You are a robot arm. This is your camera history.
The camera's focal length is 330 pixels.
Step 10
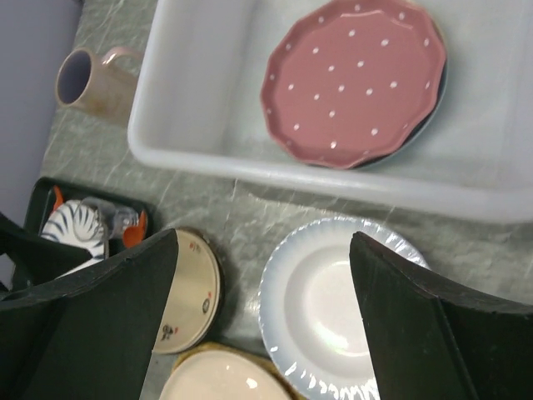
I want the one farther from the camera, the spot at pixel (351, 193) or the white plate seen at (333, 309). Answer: the white plate seen at (333, 309)
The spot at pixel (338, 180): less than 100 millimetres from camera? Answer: no
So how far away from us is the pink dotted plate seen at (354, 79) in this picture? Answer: 354 millimetres
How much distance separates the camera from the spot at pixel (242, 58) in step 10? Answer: 457 millimetres
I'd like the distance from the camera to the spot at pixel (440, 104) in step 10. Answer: 328 millimetres
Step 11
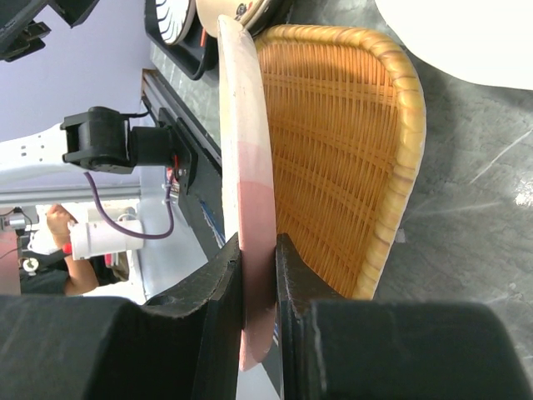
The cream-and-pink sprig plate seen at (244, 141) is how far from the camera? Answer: 115 millimetres
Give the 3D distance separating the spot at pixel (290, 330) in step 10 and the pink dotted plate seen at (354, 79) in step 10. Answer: 277 millimetres
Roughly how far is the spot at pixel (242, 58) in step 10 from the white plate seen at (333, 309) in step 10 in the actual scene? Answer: 349 millimetres
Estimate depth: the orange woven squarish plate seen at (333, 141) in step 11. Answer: 214 millimetres
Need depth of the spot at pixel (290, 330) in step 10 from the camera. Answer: 343 millimetres
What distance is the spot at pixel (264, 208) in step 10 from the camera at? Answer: 411 millimetres
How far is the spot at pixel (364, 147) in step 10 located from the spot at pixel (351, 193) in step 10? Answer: 120 millimetres
